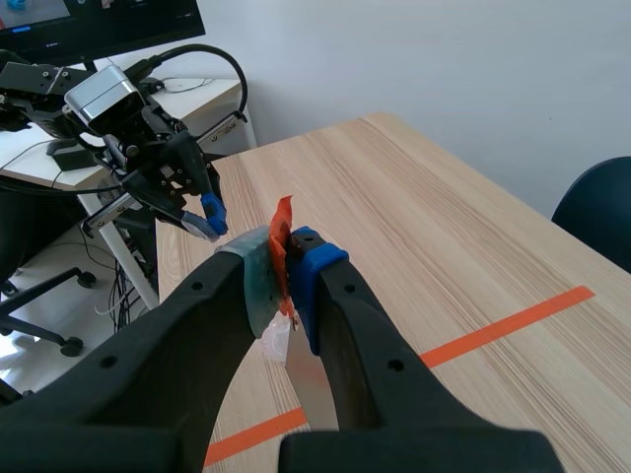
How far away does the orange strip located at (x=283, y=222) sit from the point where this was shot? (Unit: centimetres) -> The orange strip located at (x=283, y=222) sits 12.2 centimetres from the camera.
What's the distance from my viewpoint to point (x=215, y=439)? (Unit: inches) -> Seen from the camera, point (x=215, y=439) lies at a depth of 16.3 inches.
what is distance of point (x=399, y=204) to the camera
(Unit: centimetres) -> In camera coordinates, point (x=399, y=204) has a depth of 68.2 centimetres.
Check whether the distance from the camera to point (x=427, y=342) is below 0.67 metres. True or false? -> True.
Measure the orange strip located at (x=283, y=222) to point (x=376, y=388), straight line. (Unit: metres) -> Measured in 3D, the distance from the orange strip located at (x=283, y=222) to point (x=376, y=388) is 0.070 metres.
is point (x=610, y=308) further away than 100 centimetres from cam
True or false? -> False.
